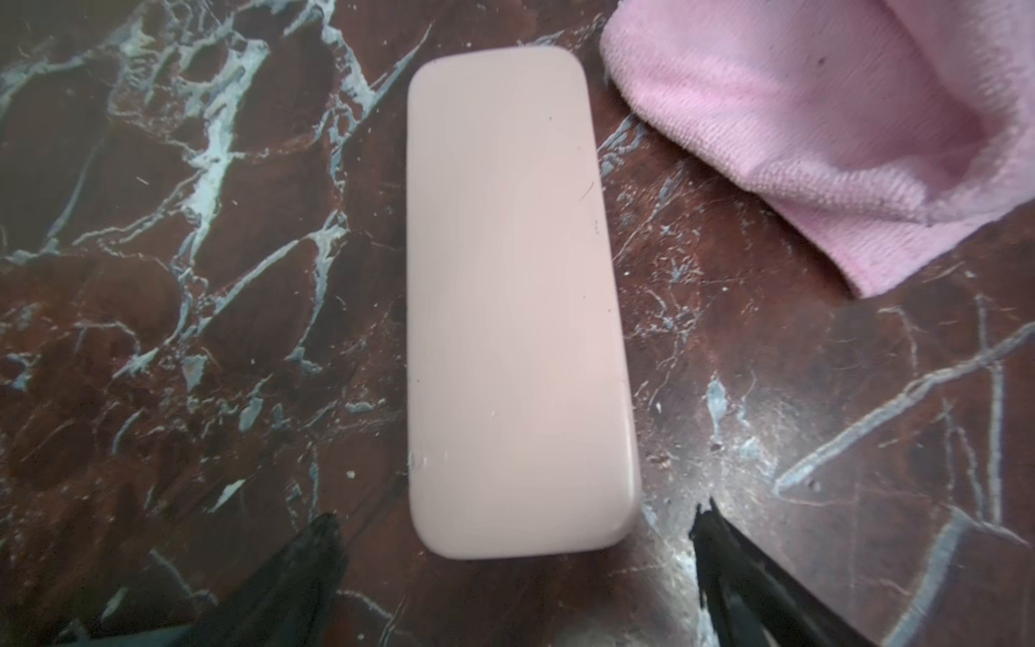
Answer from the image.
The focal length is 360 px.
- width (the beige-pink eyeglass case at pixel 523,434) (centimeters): 6.7
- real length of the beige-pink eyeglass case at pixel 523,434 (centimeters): 16.3
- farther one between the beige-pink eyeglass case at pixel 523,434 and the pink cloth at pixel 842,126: pink cloth
